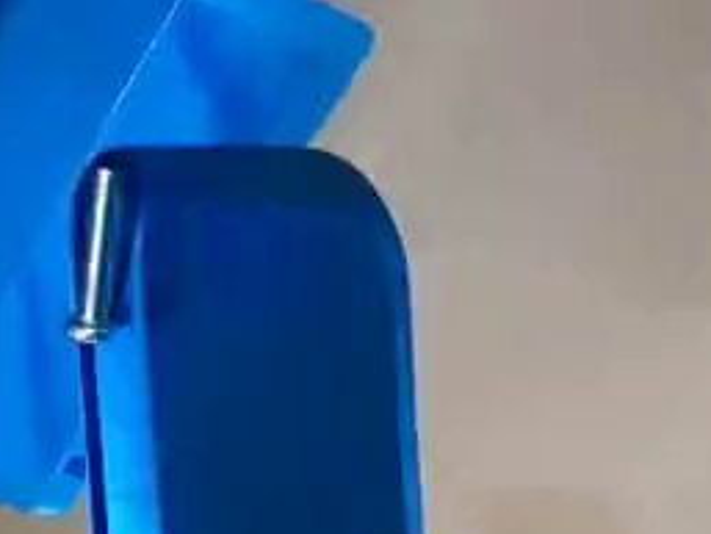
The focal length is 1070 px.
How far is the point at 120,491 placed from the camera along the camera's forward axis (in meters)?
0.16

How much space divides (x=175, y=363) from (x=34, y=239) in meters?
0.16

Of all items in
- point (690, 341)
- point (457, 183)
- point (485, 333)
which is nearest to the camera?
point (457, 183)

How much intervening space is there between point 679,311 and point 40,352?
24.8 cm

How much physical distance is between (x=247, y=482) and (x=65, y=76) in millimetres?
160

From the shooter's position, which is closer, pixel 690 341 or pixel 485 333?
pixel 485 333

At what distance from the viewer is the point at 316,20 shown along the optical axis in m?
0.22

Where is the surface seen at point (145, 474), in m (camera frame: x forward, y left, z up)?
(0.160, 0.030, -0.030)

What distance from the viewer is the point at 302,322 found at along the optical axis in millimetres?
156

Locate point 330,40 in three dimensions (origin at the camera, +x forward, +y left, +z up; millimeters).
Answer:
(219, 5, 46)

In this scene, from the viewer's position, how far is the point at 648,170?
14.59 inches

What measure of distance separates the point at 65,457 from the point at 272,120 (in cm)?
10.0

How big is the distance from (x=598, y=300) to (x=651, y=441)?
0.10 meters

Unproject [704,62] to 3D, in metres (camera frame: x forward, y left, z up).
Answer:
(0.349, -0.118, 0.069)

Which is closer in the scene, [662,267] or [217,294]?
[217,294]

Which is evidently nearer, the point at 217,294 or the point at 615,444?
the point at 217,294

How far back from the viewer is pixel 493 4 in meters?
0.31

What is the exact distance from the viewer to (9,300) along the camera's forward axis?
314 millimetres

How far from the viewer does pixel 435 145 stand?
0.33m

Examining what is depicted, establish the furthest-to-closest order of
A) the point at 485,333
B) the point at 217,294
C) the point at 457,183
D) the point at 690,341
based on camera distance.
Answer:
the point at 690,341, the point at 485,333, the point at 457,183, the point at 217,294

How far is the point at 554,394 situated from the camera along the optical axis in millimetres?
425

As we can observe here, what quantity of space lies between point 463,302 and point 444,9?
0.372 ft

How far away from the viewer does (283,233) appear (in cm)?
15.5
